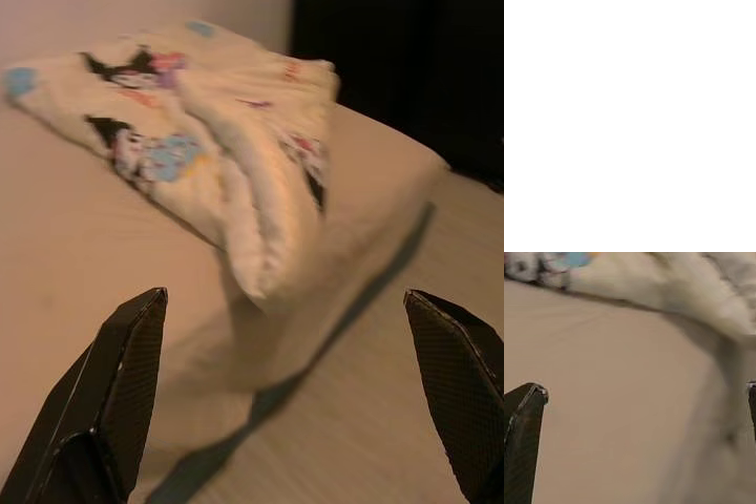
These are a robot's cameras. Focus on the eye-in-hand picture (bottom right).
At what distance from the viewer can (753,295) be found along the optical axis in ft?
1.897

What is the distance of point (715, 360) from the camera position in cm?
64.1

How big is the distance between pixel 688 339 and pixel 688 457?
7.10 inches

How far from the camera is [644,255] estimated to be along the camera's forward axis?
0.677 m

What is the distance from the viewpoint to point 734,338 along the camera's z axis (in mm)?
596

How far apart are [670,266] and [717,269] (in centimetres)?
7.0

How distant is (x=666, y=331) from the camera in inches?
26.08

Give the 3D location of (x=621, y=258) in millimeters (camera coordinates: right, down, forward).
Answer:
(-13, -186, 692)

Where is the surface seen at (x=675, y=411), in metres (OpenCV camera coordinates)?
(0.057, 0.041, 0.580)

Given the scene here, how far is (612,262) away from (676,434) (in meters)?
0.295

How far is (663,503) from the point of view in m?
0.517

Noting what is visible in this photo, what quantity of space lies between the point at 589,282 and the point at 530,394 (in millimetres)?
623

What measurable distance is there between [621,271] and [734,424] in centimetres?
32.2

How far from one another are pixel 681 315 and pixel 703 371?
101 millimetres

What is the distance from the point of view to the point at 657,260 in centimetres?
66.4

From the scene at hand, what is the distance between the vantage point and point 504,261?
2.515 feet

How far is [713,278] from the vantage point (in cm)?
60.2

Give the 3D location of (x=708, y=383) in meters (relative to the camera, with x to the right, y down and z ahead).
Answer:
(0.107, 0.007, 0.624)
